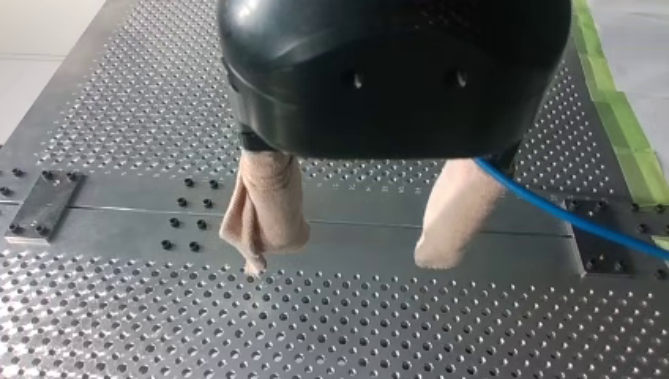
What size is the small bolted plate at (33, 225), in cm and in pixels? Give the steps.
Real size: about 9.6 cm
Opposite edges: (24, 241), (65, 173)
Apparent size = sqrt((65 - 24)^2 + (241 - 173)^2) = 79 px
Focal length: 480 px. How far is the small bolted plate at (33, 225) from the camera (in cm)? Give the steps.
Distance = focal length * real size / apparent size = 480 * 9.6 / 79 = 58.3 cm
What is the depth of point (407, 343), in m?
0.457
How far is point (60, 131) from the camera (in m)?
0.634
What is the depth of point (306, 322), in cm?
46.9
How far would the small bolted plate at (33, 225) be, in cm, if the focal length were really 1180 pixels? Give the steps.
Distance = focal length * real size / apparent size = 1180 * 9.6 / 79 = 143.4 cm
